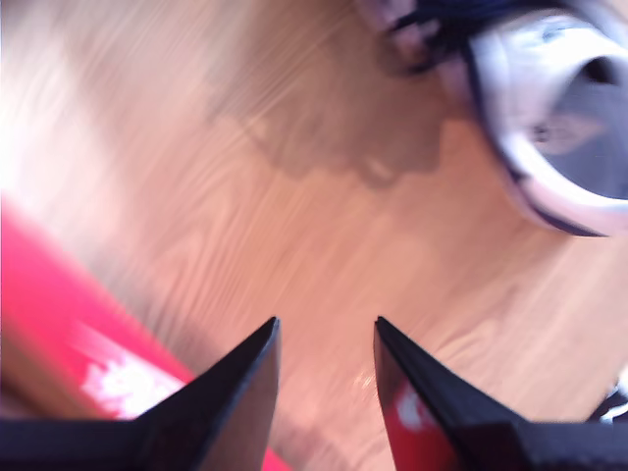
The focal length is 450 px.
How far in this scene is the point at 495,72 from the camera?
0.695ft

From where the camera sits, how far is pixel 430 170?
30.3 cm

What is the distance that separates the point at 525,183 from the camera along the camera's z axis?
22.8 centimetres

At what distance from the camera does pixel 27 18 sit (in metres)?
0.330

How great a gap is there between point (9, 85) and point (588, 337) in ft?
1.472

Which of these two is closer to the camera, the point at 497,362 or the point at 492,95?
the point at 492,95

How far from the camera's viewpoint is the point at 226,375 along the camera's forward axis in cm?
9.4

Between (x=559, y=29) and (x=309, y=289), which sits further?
(x=309, y=289)

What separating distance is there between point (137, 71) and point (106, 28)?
3.9 cm

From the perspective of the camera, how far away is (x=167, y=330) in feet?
1.078

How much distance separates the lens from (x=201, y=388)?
3.51 inches

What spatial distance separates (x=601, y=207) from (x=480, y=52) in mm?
97

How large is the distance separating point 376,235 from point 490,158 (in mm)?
91

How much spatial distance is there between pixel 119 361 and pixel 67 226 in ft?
0.391

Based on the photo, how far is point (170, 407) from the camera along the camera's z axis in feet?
0.269

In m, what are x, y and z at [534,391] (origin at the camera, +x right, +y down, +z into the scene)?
(0.144, 0.105, 0.302)

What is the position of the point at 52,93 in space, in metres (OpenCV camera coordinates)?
(-0.197, -0.105, 0.330)

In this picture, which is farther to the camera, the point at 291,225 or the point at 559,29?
the point at 291,225

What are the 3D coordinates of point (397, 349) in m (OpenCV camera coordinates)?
(0.019, 0.028, 0.107)

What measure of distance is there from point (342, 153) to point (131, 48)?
6.69 inches

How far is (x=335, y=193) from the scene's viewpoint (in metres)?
0.311
